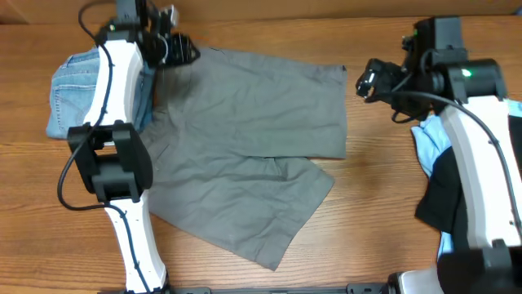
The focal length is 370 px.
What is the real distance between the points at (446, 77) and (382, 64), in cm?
19.1
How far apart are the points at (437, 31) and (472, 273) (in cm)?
31.3
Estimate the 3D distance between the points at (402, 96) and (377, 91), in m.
0.04
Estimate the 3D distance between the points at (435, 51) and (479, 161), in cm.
17.4
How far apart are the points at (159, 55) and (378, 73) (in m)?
0.45
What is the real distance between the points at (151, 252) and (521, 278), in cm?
55.1
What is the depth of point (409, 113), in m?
0.65
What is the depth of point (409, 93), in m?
0.58
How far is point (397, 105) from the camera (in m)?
0.64
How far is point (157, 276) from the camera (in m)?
0.67
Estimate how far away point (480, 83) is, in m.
0.46
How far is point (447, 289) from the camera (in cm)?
48.0
